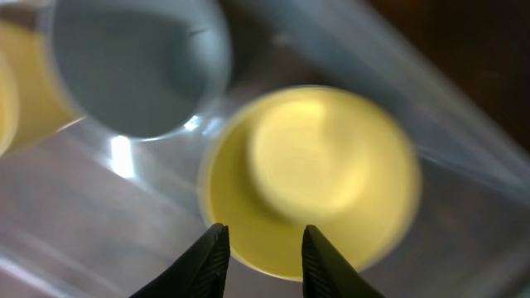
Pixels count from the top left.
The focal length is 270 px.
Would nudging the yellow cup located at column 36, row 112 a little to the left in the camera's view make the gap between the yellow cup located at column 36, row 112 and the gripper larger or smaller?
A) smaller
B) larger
B
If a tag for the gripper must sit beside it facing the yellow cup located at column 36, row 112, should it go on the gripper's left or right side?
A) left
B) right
A
